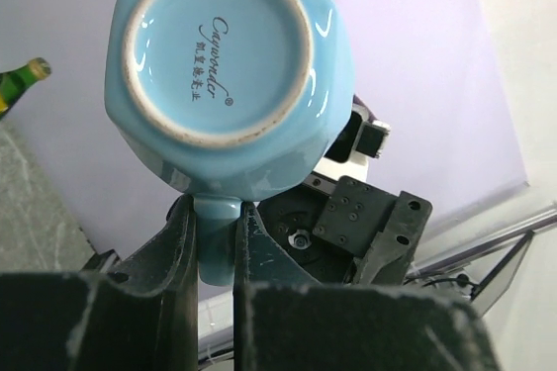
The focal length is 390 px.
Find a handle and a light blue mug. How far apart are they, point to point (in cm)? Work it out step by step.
Handle: at (217, 213), depth ≈ 11.8 cm
Light blue mug: at (228, 93), depth ≈ 9.9 cm
Offset in the image plane ≈ 3.3 cm
Depth offset = 11.8 − 9.9 = 1.9 cm
Distance = √(offset in the image plane² + depth offset²) = √(3.3² + 1.9²) = 3.8 cm
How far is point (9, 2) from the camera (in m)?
0.689
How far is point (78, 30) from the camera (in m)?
0.699
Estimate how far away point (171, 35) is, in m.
0.101
